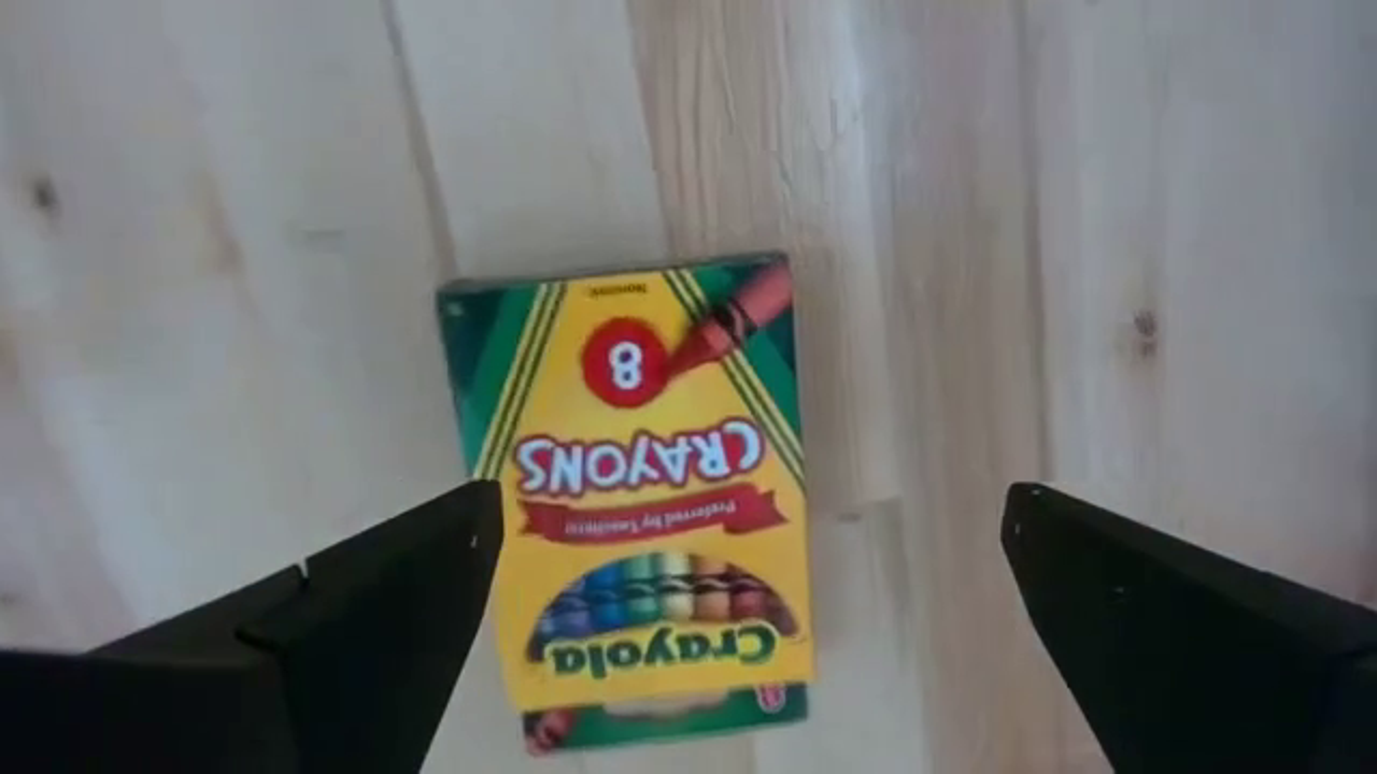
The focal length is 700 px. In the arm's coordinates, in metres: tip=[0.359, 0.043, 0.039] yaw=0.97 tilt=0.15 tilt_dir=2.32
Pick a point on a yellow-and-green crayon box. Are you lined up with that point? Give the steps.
Yellow-and-green crayon box: pixel (644, 506)
Spot straight below the gripper: (736, 443)
Gap right in the picture ~ -0.019 m
Gap up in the picture ~ -0.013 m
Picture right, in the arm's axes = (cos(yaw), sin(yaw)) = (cos(0.97), sin(0.97)) = (0.565, 0.825)
Picture up, in the arm's axes = (-sin(yaw), cos(yaw)) = (-0.825, 0.565)
Move = gap right * picture right + gap up * picture up = -0.019 * (0.565, 0.825) + (-0.013) * (-0.825, 0.565) = (0.000, -0.023) m
Goal = tip + move = (0.359, 0.043) + (0.000, -0.023) = (0.359, 0.020) m
Length of the move = sqrt(0.000**2 + (-0.023)**2) = 0.023 m
Lined up (within 0.02 m)? 0.023 >= 0.02, so no
